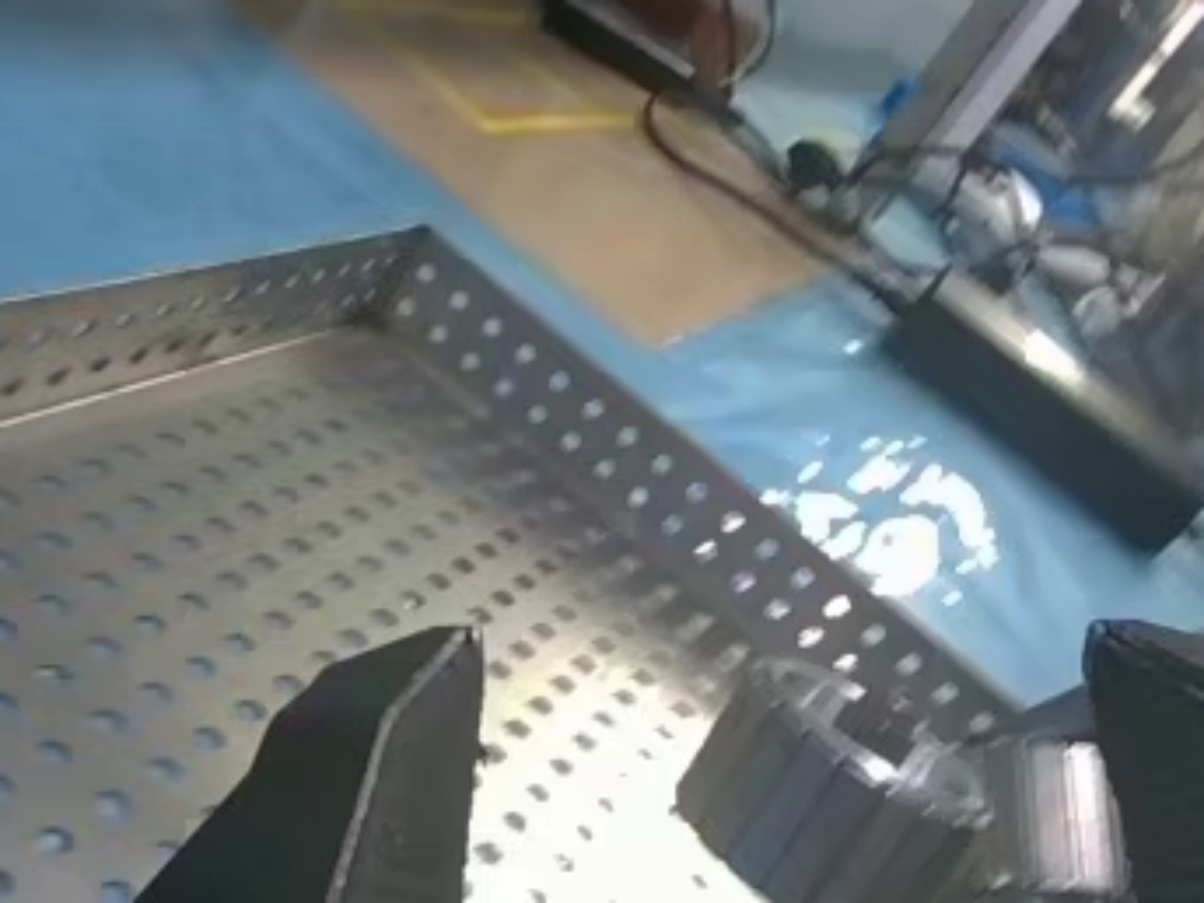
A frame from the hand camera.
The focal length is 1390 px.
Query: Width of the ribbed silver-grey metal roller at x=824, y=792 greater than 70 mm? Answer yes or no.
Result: no
